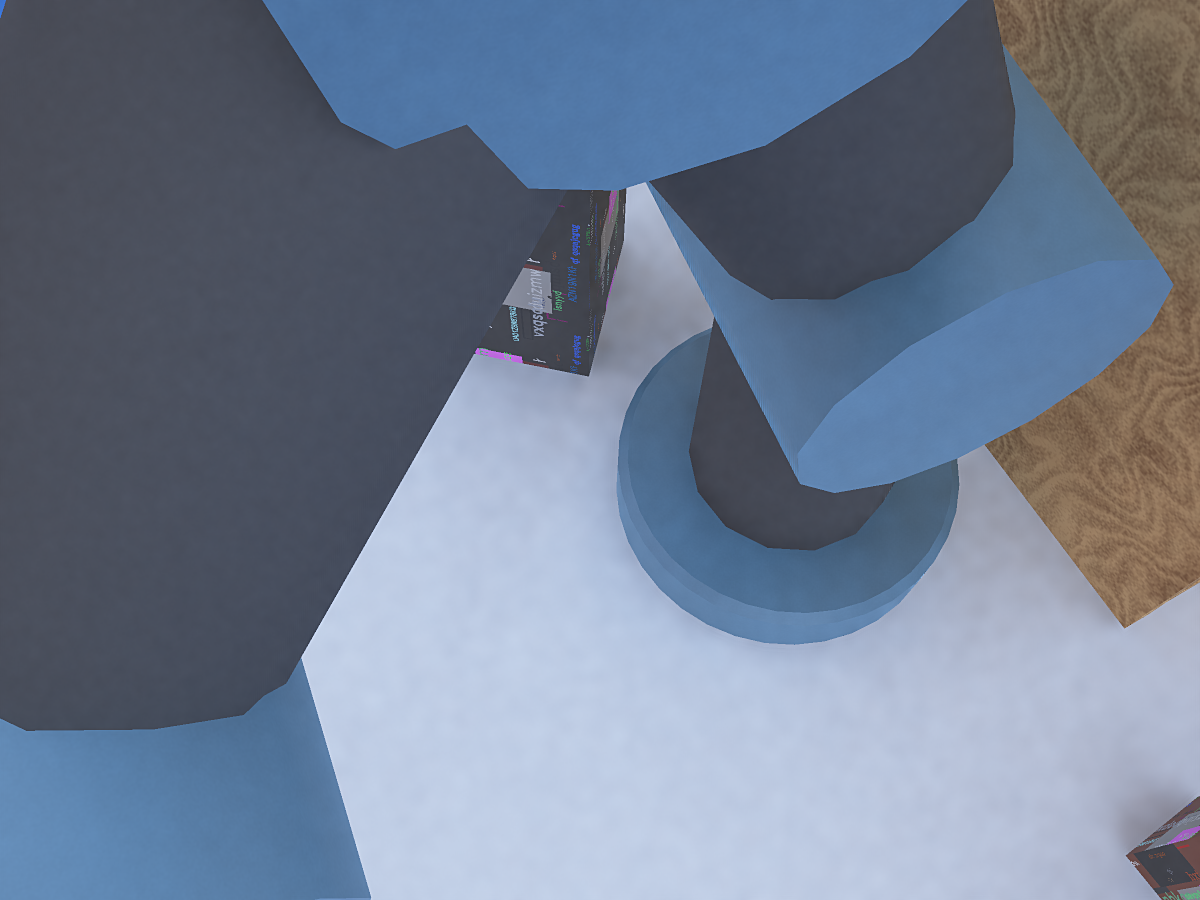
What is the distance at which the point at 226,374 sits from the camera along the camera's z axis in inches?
6.25

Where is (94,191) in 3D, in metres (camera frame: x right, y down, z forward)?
(-0.065, -0.033, 0.148)

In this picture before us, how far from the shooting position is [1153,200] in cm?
36.8

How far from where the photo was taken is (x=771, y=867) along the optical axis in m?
0.447

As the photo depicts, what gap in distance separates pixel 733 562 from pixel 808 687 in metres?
0.064

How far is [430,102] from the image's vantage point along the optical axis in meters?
0.143

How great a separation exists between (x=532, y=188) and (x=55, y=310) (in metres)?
0.067

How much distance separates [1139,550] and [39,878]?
0.410m

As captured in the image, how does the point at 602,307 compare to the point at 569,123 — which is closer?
the point at 569,123

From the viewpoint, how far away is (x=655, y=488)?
0.477 meters

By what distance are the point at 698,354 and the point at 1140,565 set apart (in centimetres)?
19.8

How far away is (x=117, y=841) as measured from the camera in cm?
18.2

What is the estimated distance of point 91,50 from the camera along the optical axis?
14.4cm

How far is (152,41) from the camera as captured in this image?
13.9 centimetres

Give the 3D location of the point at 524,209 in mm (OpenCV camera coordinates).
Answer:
(-11, -35, 167)

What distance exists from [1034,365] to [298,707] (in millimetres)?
211

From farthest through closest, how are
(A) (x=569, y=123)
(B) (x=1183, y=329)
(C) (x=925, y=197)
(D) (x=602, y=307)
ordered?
1. (D) (x=602, y=307)
2. (B) (x=1183, y=329)
3. (C) (x=925, y=197)
4. (A) (x=569, y=123)

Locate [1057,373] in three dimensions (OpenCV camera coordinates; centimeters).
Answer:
(13.0, -2.2, 32.9)

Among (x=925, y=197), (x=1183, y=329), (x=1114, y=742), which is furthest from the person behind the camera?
(x=1114, y=742)

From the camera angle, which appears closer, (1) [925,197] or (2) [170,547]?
(2) [170,547]

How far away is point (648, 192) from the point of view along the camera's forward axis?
585mm

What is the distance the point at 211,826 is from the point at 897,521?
1.109ft

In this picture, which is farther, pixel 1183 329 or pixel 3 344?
pixel 1183 329
